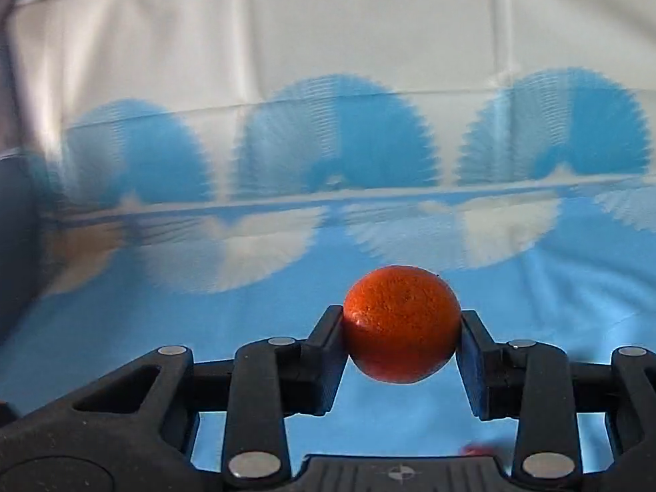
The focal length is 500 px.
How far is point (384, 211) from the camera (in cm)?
62.1
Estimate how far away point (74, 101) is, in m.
0.58
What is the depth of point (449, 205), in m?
0.62
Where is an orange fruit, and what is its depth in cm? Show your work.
Location: (401, 315)
Endpoints: (399, 383), (403, 266)
Size in pixels = √((403 − 399)² + (383 − 266)²) = 117 px
True size ≈ 3.1 cm
Depth = focal length × true size / size in pixels = 500 × 3.1 / 117 = 13.2 cm
